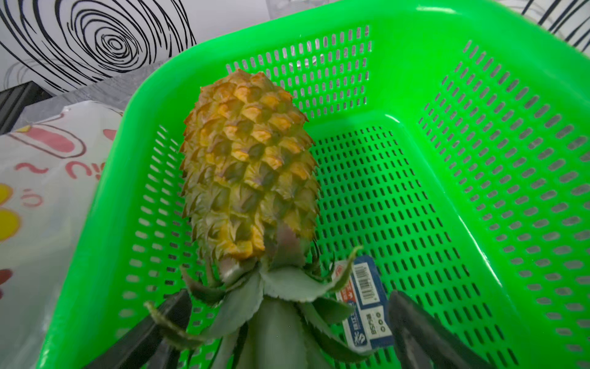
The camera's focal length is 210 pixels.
**Question:** Is the gripper going to be short of the paper tag near 363,303 even after moving 2 cm in the direction it points?
**Answer:** Yes

**Question:** Camera distance of the pineapple near 252,166, in centimetres?
**Answer:** Approx. 10.9 cm

**Question:** Estimate how far the paper tag near 363,303 sits to the left or right of the gripper tips. Use centimetres.
**Answer:** 5.2 cm right

**Question:** On which side, left or right, of the fingers is the pineapple near 252,166?
**Answer:** Left

